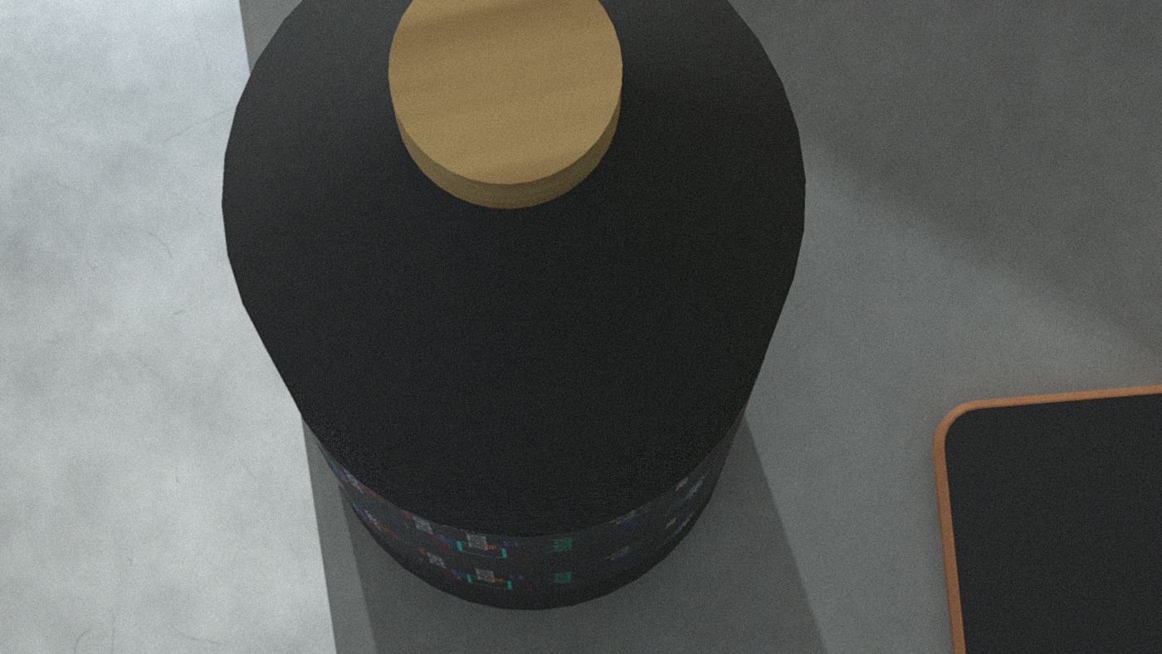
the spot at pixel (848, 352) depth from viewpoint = 75.2 cm
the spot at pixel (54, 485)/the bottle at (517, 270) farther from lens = The spot at pixel (54, 485)
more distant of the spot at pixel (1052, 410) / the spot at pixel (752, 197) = The spot at pixel (1052, 410)
